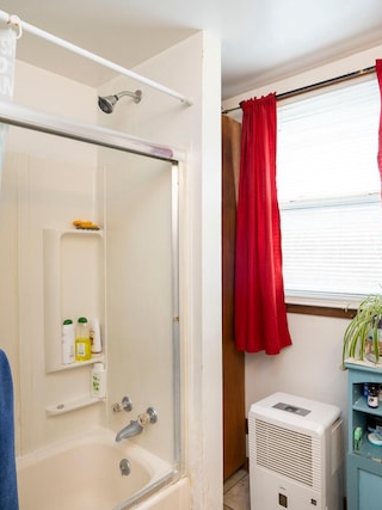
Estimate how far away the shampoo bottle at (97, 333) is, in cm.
190.1
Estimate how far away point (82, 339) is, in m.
1.861
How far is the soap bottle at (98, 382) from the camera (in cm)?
189.5
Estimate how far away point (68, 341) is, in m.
1.797
